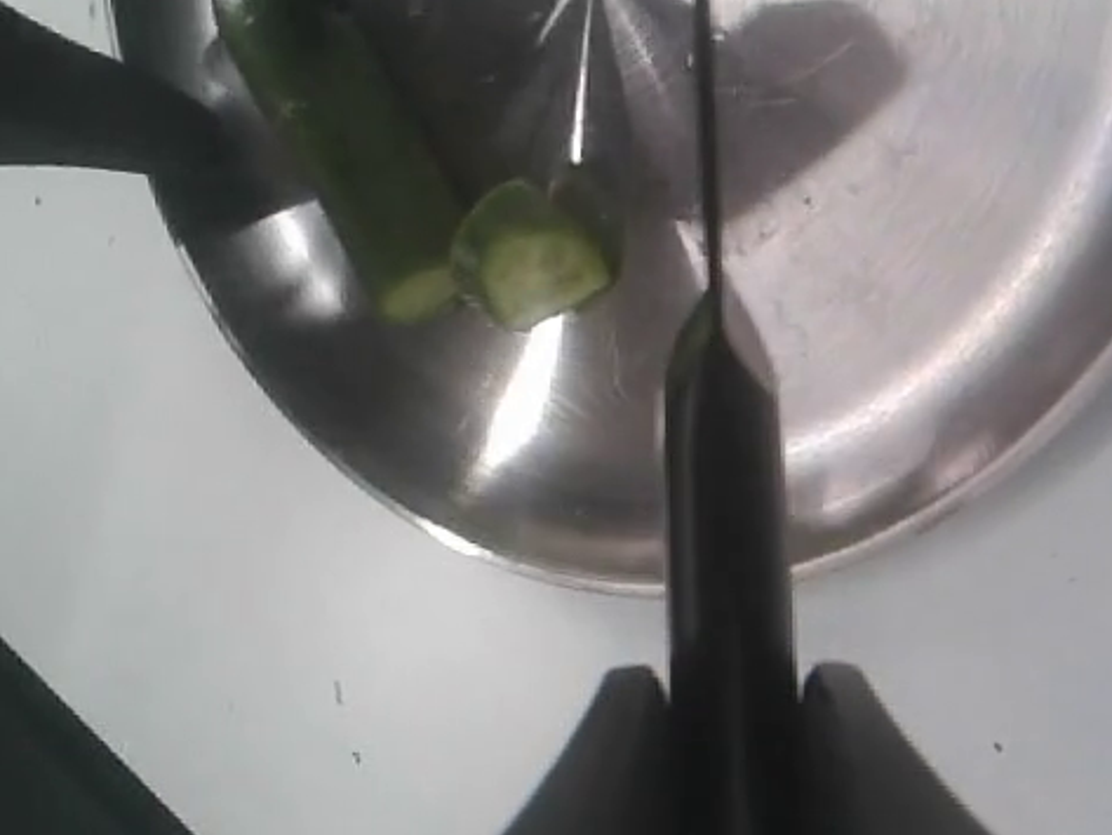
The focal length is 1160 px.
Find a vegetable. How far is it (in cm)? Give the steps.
Location: (316, 78)
Edge pixels: (297, 157), (398, 98)
Apparent size = sqrt((398 - 297)^2 + (157 - 98)^2) = 117 px
Real size ≈ 2.5 cm
Distance = focal length * real size / apparent size = 1160 * 2.5 / 117 = 24.8 cm
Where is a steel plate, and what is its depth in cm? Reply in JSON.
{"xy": [979, 139], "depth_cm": 21.0}
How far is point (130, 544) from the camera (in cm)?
35.0
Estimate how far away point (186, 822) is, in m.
0.369
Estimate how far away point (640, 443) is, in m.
0.258
